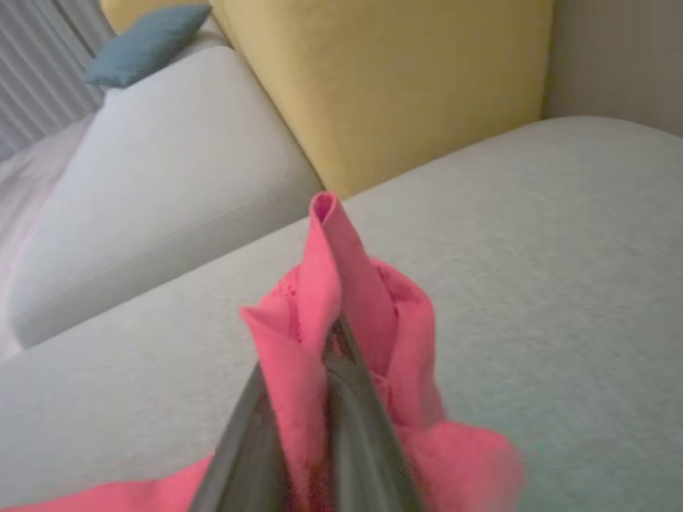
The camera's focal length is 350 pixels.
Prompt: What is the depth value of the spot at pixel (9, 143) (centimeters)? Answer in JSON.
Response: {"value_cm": 291.2}

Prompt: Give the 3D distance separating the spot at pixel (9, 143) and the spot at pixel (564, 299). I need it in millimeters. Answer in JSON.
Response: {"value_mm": 4280}

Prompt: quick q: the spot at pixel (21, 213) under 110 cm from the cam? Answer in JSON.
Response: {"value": false}

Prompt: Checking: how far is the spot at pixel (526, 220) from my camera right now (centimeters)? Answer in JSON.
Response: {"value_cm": 28.6}

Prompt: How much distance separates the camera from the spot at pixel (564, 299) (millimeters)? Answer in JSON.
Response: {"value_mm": 228}

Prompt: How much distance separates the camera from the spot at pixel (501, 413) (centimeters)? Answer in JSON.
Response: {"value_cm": 18.7}

